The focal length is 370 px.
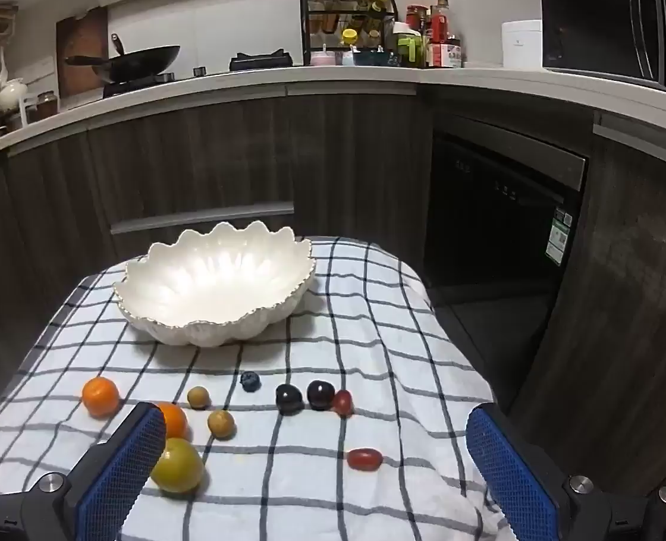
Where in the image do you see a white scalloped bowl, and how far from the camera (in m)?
(216, 290), 0.540 m

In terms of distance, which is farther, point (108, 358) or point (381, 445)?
point (108, 358)

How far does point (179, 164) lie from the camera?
0.946 metres

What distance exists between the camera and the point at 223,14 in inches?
46.28

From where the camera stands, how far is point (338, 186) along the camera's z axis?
1046 millimetres

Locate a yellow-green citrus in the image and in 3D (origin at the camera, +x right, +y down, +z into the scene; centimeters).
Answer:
(177, 465), at (-12.2, 15.2, 24.0)

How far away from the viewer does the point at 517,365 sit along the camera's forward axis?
639 millimetres

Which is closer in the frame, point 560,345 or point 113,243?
point 560,345

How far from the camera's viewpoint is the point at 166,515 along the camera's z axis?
9.06 inches

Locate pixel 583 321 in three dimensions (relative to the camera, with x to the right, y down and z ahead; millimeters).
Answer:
(368, 68, 443)

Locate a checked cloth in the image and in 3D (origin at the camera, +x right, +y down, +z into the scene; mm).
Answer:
[311,510], at (-15, 189, 245)

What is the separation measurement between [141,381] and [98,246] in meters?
0.861

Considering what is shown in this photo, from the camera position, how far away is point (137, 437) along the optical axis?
80 millimetres

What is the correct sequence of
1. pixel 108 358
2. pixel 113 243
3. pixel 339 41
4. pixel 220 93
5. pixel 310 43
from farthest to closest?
pixel 339 41, pixel 310 43, pixel 113 243, pixel 220 93, pixel 108 358

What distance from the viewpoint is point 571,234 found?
0.463 m

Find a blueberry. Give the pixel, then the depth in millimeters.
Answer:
(251,380), 369 millimeters

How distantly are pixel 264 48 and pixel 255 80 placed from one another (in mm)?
603

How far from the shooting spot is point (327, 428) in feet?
1.059

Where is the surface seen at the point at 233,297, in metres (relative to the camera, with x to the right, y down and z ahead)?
(-0.145, 0.039, 0.525)

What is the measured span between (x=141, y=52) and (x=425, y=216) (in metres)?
1.057

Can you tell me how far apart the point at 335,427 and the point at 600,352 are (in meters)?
0.381
